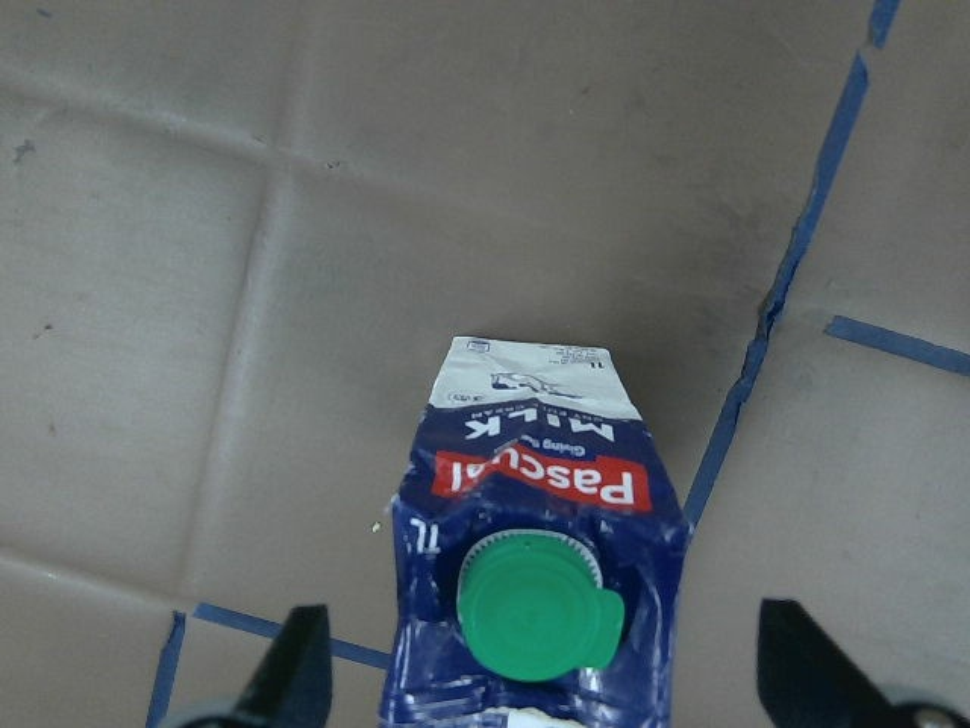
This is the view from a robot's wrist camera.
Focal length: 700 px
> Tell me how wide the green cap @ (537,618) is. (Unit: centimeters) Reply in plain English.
To fit around the green cap @ (537,618), the fingers should spread 3.6 centimeters.
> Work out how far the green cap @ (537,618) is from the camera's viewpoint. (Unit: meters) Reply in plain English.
The z-distance from the camera to the green cap @ (537,618) is 0.152 meters.
